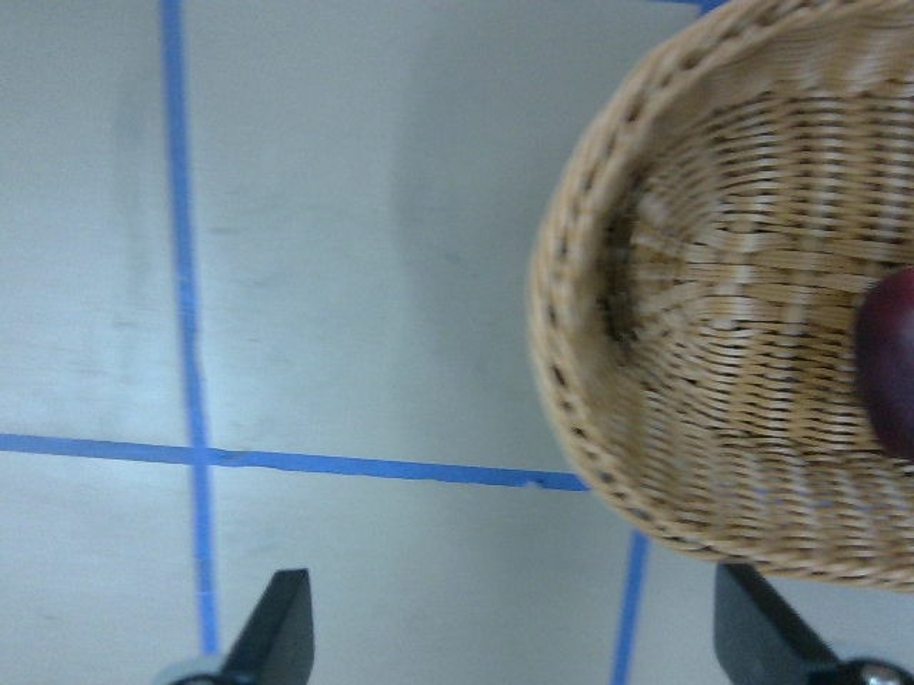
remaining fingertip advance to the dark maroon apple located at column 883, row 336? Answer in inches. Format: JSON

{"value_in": 4.3}

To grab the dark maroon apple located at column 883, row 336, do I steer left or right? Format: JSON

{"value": "right"}

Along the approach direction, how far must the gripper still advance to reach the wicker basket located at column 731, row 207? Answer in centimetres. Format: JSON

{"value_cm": 16.0}

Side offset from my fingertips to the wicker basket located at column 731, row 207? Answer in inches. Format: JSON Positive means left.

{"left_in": -4.5}

